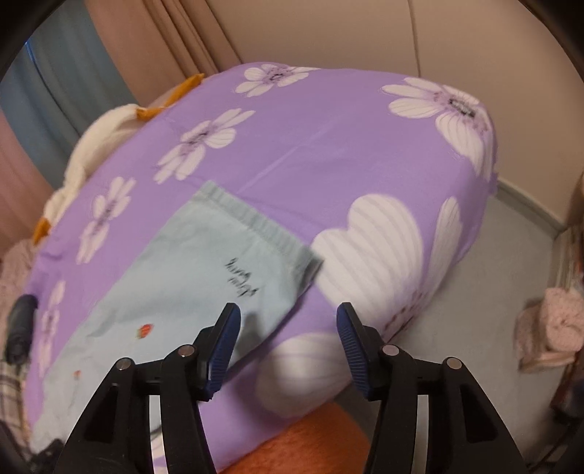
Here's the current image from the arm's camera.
Weighing the surface at (305, 228) against the surface at (218, 409) for camera distance, the nearer is the surface at (218, 409).
Looking through the camera, the surface at (392, 257) is about 14.4 centimeters away.
The surface at (428, 124) sits 19.6 centimeters from the camera.
The scene depth at the surface at (271, 391) is 12.2 centimeters.
Between the surface at (263, 309) and the surface at (246, 247), the greater distance from the camera belongs to the surface at (246, 247).
A straight line from the surface at (305, 228) to the surface at (218, 409) would be 14.6 centimeters long.
